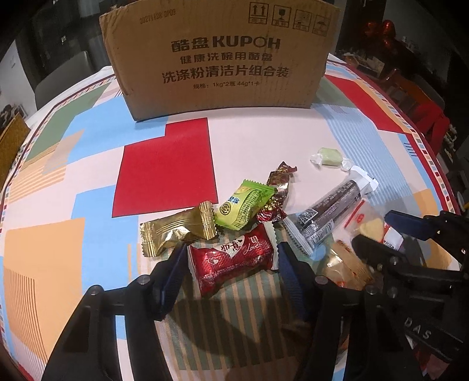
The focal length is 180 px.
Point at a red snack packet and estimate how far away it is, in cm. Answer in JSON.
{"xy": [231, 259], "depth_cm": 10.3}
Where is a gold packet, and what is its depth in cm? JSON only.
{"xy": [176, 231], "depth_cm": 12.1}
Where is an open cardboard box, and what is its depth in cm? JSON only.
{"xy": [222, 56], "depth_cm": 13.1}
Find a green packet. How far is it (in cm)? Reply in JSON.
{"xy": [244, 207], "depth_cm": 11.9}
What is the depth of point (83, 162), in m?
0.16
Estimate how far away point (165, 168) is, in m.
0.15
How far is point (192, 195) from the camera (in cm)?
14.1
